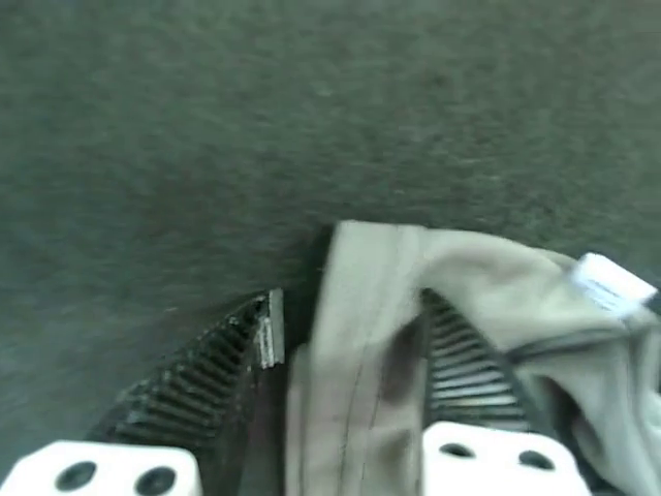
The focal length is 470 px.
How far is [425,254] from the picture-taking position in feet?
0.403

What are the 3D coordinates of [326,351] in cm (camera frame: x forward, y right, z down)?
(12.4, 0.2, 2.9)

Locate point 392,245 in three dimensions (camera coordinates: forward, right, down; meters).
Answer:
(0.124, 0.020, 0.001)

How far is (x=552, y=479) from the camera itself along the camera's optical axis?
72 millimetres

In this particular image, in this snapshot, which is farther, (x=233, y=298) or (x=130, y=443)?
(x=233, y=298)

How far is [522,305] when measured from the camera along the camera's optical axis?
4.99 inches

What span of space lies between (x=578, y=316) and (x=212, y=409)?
0.320ft

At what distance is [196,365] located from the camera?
98 millimetres

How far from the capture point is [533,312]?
0.415ft

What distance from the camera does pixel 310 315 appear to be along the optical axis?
5.23 inches

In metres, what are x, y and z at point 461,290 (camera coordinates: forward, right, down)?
(0.126, 0.038, 0.013)

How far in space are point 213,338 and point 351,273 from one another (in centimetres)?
3.9

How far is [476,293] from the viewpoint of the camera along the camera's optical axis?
127 mm

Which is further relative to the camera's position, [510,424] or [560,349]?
[560,349]

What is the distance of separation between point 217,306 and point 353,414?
48 millimetres

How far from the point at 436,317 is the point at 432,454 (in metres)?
0.043

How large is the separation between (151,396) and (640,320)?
123 millimetres

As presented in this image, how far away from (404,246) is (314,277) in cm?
2.7

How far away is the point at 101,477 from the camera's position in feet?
0.225

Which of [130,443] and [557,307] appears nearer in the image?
[130,443]

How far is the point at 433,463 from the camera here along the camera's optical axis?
0.241ft
